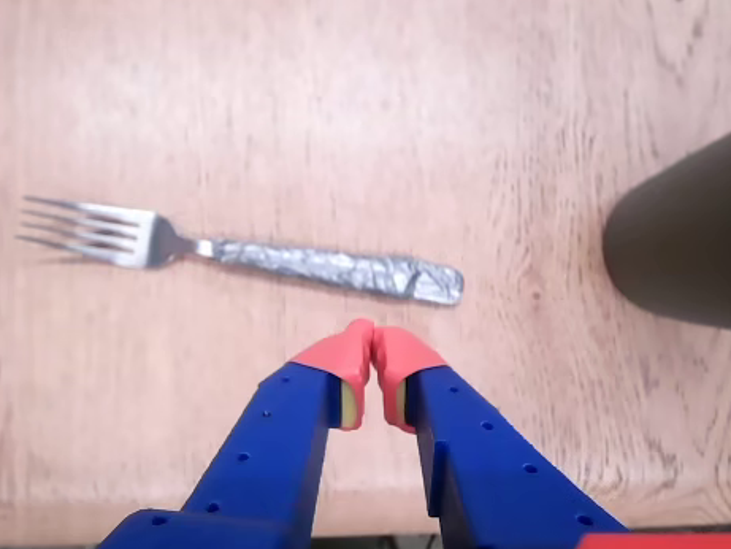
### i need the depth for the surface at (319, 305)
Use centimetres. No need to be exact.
31

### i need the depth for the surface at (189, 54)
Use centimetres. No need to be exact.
30

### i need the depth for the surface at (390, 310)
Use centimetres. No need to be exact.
31

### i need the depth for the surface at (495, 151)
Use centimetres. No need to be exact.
32

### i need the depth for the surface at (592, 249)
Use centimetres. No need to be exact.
32

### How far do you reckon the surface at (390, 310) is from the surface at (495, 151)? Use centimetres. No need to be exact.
6

